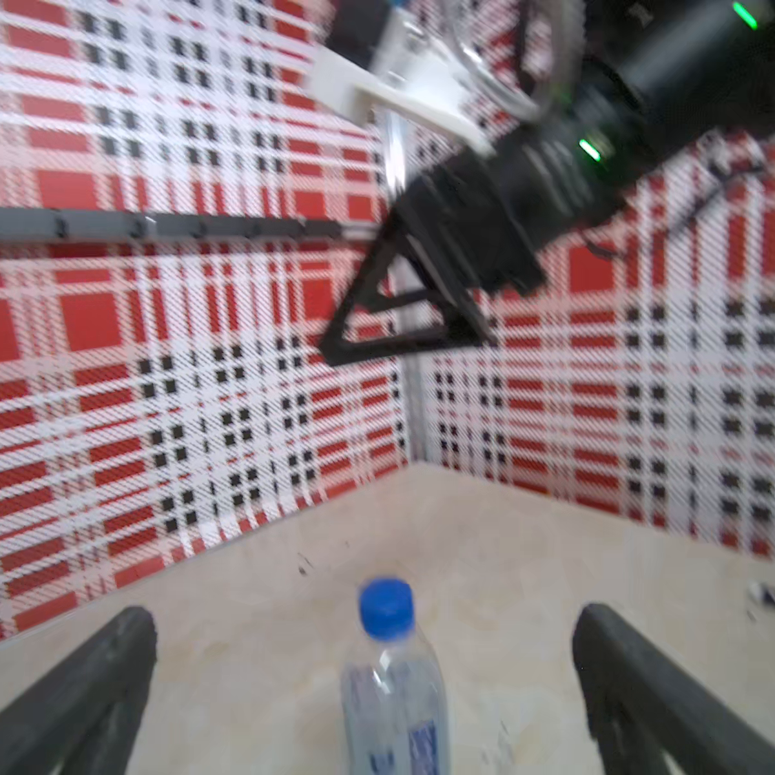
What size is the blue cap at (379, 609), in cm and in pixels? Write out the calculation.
Physical size ≈ 3.1 cm
Opposite edges: (359, 611), (413, 606)
Apparent size = √((413 - 359)² + (611 - 606)²) = 54 px
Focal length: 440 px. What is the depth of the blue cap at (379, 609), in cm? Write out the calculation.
Distance from the camera = focal length × physical size / apparent size = 440 × 3.1 / 54 = 25.3 cm
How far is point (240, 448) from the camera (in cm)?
73.4
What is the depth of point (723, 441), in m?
0.55
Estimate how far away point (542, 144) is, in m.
0.18
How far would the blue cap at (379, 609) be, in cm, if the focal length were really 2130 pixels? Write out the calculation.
Distance from the camera = focal length × physical size / apparent size = 2130 × 3.1 / 54 = 122.3 cm
